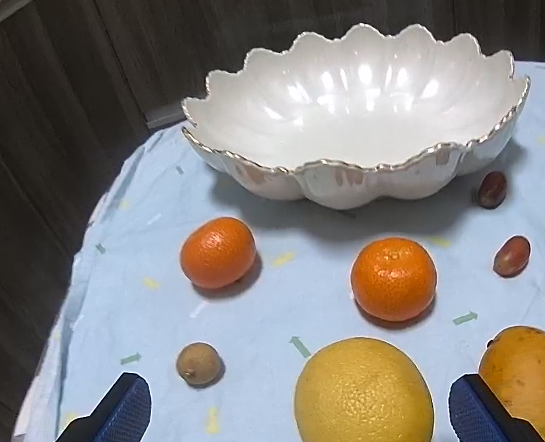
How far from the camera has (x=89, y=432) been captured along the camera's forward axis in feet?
0.245

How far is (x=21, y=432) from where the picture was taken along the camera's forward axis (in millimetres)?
195

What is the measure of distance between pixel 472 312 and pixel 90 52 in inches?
28.45

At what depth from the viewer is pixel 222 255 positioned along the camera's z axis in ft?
0.743

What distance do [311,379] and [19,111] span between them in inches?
32.99

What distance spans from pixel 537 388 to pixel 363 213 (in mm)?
171

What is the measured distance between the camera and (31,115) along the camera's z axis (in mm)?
703

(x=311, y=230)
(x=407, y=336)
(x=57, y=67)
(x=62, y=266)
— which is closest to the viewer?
(x=407, y=336)

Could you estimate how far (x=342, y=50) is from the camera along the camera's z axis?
1.341 feet

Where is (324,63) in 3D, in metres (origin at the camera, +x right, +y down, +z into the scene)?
(0.054, -0.175, 0.410)

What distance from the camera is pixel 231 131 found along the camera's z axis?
0.354 m

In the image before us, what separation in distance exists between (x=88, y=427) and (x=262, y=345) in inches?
5.43

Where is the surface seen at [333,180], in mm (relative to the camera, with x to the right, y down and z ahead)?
(33, -23, 214)

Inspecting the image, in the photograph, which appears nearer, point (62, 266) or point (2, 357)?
point (2, 357)

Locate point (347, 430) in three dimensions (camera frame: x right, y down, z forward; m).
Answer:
(0.025, 0.070, 0.118)

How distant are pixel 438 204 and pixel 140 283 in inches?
8.50

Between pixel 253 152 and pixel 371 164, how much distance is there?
105mm

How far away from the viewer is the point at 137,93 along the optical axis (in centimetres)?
69.1

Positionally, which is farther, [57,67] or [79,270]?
[57,67]

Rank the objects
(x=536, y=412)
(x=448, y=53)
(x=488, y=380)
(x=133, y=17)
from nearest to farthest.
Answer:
(x=536, y=412)
(x=488, y=380)
(x=448, y=53)
(x=133, y=17)

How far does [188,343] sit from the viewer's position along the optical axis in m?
0.200

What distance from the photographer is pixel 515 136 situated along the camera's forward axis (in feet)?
0.988
